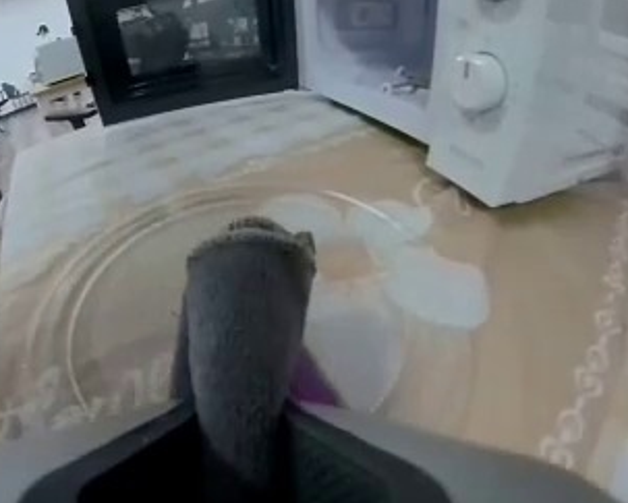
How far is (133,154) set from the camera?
0.34 meters

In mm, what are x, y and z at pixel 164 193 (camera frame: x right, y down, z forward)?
(-135, -54, 260)

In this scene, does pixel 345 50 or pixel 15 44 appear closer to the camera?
pixel 345 50

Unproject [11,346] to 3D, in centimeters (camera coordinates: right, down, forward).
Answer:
(-17.7, 6.0, 12.6)

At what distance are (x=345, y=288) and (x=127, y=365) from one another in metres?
0.12

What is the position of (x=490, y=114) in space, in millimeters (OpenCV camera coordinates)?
(126, -93, 203)

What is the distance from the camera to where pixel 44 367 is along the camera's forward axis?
121 mm

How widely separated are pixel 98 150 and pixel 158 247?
28.2 cm

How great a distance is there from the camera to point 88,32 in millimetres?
318

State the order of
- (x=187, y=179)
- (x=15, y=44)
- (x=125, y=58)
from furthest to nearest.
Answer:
(x=15, y=44)
(x=125, y=58)
(x=187, y=179)

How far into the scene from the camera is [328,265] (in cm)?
19.5

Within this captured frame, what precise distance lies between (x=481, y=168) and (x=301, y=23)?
0.40 metres

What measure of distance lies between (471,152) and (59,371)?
306 millimetres

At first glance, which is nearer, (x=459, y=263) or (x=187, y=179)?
(x=459, y=263)

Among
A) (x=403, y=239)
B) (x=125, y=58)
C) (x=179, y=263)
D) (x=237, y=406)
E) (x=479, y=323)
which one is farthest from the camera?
(x=125, y=58)

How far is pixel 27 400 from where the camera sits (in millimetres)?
106

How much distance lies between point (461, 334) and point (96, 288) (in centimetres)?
21.7

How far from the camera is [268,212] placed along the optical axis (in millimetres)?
237

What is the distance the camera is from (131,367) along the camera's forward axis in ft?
0.43

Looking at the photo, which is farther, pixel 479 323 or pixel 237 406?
pixel 479 323

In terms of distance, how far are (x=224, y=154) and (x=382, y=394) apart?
29.1cm

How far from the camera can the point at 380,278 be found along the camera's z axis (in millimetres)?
189

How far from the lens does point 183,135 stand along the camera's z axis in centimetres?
38.1
